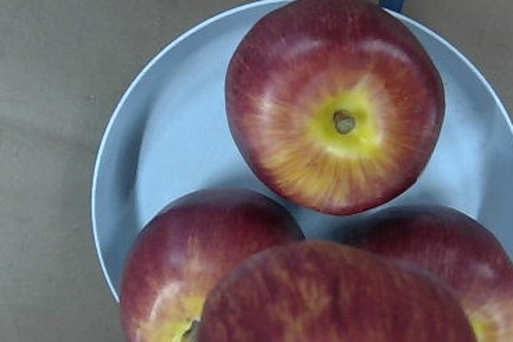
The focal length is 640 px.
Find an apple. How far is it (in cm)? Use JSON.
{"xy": [334, 91], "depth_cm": 20.8}
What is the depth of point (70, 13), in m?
0.277
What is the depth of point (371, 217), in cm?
26.2
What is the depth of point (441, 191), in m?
0.282
